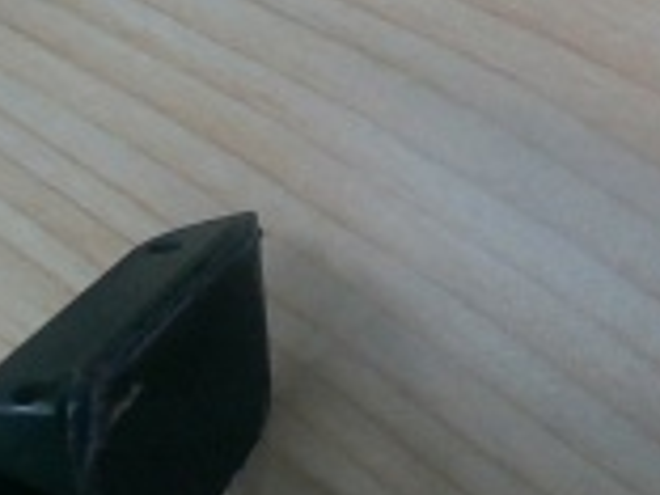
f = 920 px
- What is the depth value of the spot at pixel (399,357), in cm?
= 11.2
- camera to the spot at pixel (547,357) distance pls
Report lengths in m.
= 0.108
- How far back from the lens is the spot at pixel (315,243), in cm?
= 12.0
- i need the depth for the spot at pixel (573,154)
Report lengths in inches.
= 4.6
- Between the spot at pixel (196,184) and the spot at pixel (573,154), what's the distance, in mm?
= 50
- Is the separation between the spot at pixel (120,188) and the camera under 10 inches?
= yes
